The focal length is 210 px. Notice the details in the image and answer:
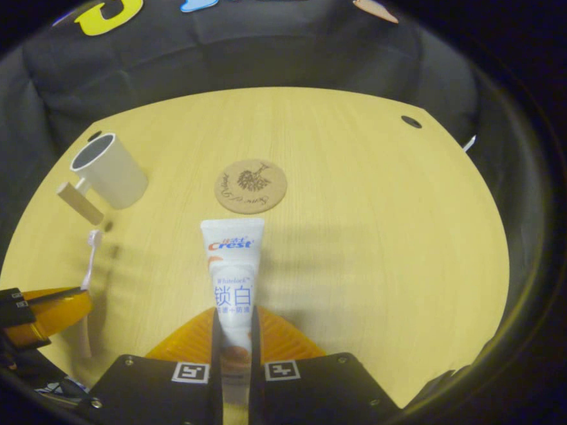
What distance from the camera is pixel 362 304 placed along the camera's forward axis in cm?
17.4

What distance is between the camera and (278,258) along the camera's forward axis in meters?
0.20

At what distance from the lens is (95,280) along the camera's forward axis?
161 mm

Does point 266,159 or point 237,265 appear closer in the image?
point 237,265

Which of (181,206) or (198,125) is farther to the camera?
(198,125)

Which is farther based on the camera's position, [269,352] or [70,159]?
[70,159]

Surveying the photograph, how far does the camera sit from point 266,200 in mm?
238

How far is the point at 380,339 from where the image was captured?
0.500 ft

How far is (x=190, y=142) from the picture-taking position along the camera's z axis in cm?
30.5

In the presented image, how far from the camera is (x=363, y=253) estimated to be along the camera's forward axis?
20.5 centimetres

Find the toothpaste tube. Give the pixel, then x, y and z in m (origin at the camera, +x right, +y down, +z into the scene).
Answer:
(233, 276), at (-0.029, 0.044, 0.119)

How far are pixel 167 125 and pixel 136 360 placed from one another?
45.1cm

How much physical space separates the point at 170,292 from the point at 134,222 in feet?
0.39

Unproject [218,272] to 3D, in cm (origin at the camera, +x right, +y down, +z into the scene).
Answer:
(-3.9, 4.3, 11.8)

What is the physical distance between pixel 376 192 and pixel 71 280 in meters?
0.43

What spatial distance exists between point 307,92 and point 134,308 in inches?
22.40

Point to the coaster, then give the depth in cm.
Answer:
(250, 186), 24.8 cm

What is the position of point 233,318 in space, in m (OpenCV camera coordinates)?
(-0.028, 0.076, 0.113)

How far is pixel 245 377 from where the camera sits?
90 millimetres
